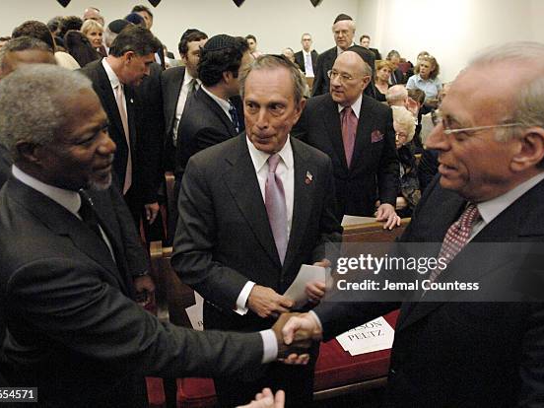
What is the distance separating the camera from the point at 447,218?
149 centimetres

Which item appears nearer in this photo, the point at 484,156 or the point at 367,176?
the point at 484,156

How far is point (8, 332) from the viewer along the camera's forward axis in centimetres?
141

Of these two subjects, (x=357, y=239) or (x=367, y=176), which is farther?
(x=367, y=176)

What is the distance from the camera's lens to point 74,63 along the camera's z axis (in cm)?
404

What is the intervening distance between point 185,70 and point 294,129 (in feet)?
4.33

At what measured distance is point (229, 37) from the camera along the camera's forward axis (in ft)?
9.67

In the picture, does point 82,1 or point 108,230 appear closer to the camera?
point 108,230

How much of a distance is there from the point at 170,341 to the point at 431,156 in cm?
260

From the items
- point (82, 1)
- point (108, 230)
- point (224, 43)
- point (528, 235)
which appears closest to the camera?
point (528, 235)

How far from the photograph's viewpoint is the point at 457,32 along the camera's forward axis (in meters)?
9.27

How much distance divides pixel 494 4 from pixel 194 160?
8228 millimetres

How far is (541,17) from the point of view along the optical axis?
22.0 ft

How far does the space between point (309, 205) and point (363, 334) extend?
0.99 meters

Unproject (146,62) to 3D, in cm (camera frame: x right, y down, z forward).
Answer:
(-88, -99, 319)

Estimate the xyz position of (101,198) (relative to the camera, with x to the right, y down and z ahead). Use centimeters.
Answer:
(-67, -2, 177)

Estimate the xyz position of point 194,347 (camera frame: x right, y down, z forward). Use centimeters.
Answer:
(-25, 46, 144)

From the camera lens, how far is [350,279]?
1801 mm

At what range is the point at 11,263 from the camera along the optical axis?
1.18 meters

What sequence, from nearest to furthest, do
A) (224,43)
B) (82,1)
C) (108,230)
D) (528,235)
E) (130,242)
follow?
(528,235), (108,230), (130,242), (224,43), (82,1)

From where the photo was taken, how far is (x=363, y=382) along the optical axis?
230 centimetres

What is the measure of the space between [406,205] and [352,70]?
1.02 meters

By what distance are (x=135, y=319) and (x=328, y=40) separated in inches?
579
